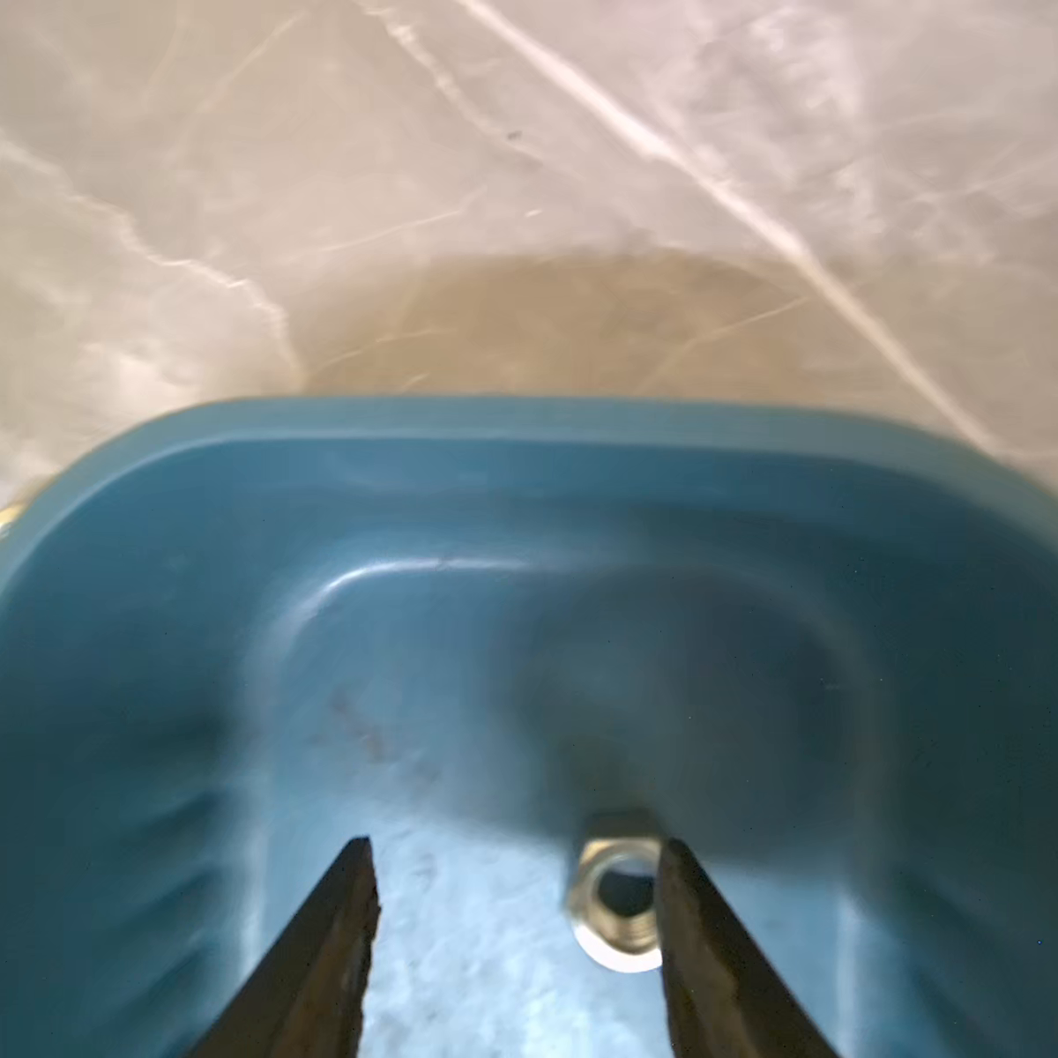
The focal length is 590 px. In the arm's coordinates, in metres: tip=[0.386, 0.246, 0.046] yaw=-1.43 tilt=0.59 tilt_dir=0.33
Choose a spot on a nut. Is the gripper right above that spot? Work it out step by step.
Nut: at (615, 902)
Going straight down, the gripper lands at: (528, 795)
Offset right in the picture: about 0.019 m
Offset up in the picture: about -0.020 m
Picture right, in the arm's axes = (cos(yaw), sin(yaw)) = (cos(-1.43), sin(-1.43)) = (0.140, -0.990)
Picture up, in the arm's axes = (-sin(yaw), cos(yaw)) = (0.990, 0.140)
Move = offset right * picture right + offset up * picture up = 0.019 * (0.140, -0.990) + (-0.020) * (0.990, 0.140) = (-0.017, -0.022) m
Goal = tip + move = (0.386, 0.246) + (-0.017, -0.022) = (0.369, 0.224) m
Length of the move = sqrt((-0.017)^2 + (-0.022)^2) = 0.028 m
Lined up (within 0.02 m)? 0.028 >= 0.02, so no
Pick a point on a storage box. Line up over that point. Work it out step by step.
Storage box: at (465, 421)
Going straight down, the gripper lands at: (528, 795)
Offset right in the picture: about -0.002 m
Offset up in the picture: about 0.061 m
Picture right, in the arm's axes = (cos(yaw), sin(yaw)) = (cos(-1.43), sin(-1.43)) = (0.140, -0.990)
Picture up, in the arm's axes = (-sin(yaw), cos(yaw)) = (0.990, 0.140)
Move = offset right * picture right + offset up * picture up = -0.002 * (0.140, -0.990) + 0.061 * (0.990, 0.140) = (0.060, 0.011) m
Goal = tip + move = (0.386, 0.246) + (0.060, 0.011) = (0.446, 0.257) m
Length of the move = sqrt(0.060^2 + 0.011^2) = 0.061 m
Lined up to begin with (within 0.02 m)? 0.061 >= 0.02, so no
